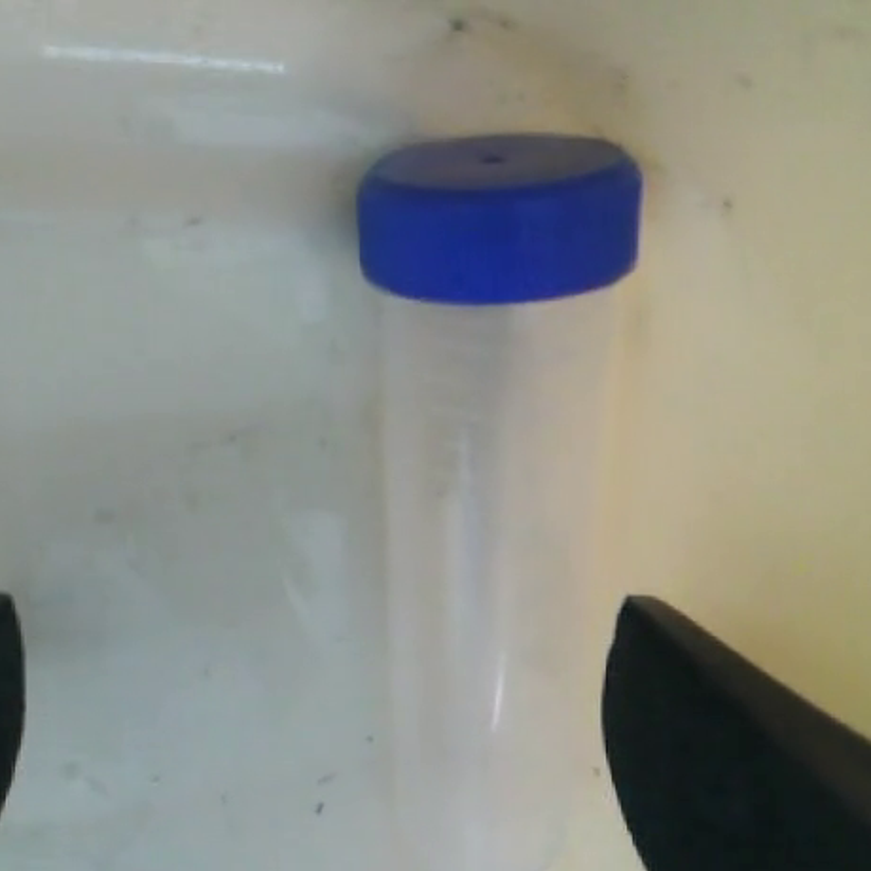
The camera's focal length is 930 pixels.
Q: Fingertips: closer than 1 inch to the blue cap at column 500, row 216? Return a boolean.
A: false
